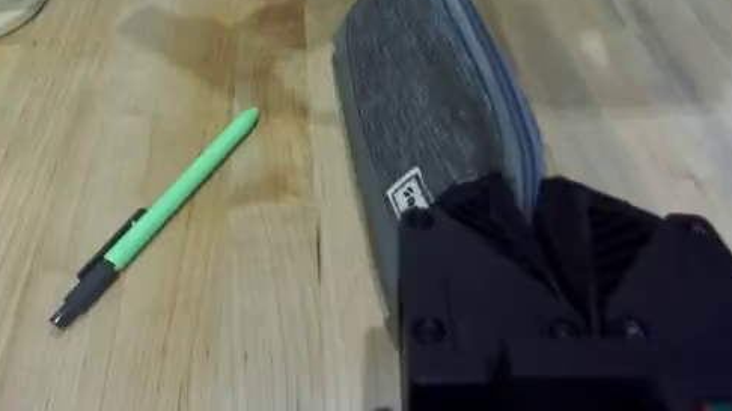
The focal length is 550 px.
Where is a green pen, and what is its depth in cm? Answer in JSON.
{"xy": [140, 229], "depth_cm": 26.8}
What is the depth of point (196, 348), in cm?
24.2
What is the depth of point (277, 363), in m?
0.238
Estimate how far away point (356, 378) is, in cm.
23.5
